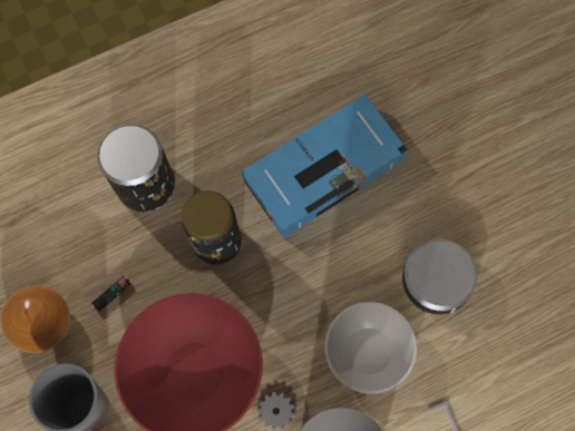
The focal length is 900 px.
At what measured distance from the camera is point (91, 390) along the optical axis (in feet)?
3.436

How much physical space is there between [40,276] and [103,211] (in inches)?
4.28

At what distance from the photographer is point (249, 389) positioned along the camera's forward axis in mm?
1015

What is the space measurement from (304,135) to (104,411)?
0.399m

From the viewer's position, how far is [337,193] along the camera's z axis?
1.076m

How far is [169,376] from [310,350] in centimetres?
16.6

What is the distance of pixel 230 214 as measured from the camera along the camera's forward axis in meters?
0.988

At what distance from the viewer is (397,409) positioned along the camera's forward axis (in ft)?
3.403

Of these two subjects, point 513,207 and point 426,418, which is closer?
point 426,418

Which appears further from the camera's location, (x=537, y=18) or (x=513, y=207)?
(x=537, y=18)

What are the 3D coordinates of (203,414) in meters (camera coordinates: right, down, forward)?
(-0.096, 0.227, 1.029)

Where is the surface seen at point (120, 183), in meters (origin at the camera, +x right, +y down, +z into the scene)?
(-0.187, -0.036, 1.011)

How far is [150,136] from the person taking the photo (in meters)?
1.024

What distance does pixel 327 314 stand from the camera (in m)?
1.071

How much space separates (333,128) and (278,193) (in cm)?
10.7

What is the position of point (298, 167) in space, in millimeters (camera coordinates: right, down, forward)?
(13, -58, 1087)

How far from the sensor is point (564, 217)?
1099mm

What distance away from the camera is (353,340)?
1057 millimetres

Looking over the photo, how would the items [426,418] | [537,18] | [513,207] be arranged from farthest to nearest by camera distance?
[537,18] > [513,207] > [426,418]

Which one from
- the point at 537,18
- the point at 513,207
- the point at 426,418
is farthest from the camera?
the point at 537,18

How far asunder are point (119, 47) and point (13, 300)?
36.6 cm

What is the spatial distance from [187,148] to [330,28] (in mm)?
248

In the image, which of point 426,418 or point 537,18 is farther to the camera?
point 537,18
